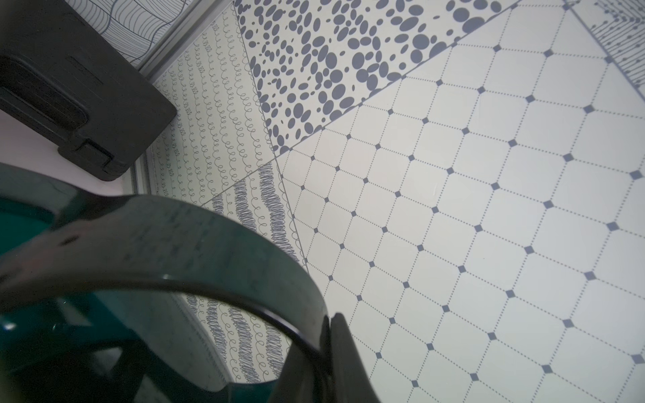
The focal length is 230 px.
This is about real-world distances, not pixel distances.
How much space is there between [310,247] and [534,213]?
23.4 centimetres

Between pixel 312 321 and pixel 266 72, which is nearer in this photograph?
pixel 312 321

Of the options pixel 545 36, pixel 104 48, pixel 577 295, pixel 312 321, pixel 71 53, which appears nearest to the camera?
pixel 312 321

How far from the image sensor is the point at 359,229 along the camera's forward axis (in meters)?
0.275

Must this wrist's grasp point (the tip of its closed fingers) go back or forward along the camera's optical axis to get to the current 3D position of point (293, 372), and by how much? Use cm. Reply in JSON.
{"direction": "back", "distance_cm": 3.1}

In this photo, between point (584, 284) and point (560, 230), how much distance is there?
42 millimetres

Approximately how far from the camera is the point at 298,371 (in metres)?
0.064

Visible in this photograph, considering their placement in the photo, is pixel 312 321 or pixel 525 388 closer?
pixel 312 321

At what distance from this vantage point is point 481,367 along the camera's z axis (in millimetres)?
211

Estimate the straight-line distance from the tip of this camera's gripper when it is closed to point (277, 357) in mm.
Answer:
272

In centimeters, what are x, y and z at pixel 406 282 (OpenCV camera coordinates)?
(9.5, 8.7, 24.6)

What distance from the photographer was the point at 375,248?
10.39 inches

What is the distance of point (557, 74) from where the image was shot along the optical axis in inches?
8.03

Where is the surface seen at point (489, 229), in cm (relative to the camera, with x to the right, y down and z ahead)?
(16.4, 2.9, 21.7)

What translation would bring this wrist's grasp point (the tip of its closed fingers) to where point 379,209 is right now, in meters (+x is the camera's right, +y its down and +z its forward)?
(0.071, -0.037, 0.171)

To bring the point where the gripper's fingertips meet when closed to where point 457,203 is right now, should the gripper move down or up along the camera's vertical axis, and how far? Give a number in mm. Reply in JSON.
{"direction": "up", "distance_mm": 45}

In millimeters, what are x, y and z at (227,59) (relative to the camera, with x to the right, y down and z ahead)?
(-169, -237, 417)

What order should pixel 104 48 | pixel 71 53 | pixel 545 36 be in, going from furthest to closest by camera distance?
pixel 104 48 > pixel 71 53 > pixel 545 36

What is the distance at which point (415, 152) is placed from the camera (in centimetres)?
25.3

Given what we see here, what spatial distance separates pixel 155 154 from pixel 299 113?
1.236 ft

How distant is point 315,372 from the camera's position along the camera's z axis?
0.223ft

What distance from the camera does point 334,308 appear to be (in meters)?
0.280

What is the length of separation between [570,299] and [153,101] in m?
0.626

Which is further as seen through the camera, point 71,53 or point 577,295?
point 71,53

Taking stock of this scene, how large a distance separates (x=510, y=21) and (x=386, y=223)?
0.740 ft

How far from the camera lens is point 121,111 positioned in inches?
14.37

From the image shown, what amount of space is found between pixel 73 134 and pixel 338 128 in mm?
361
